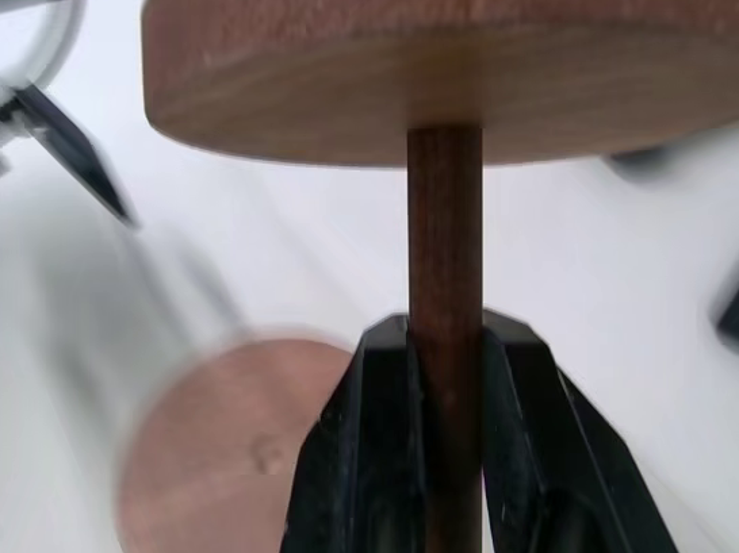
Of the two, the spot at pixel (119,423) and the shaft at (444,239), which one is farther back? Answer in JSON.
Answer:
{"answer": "spot at pixel (119,423)"}
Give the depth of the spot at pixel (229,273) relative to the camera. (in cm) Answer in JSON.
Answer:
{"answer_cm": 32.8}
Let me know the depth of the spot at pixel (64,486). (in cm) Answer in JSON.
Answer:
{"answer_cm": 25.9}
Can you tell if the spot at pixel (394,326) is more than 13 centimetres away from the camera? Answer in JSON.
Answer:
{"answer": false}
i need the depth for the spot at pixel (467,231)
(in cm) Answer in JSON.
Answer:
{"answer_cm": 8.2}
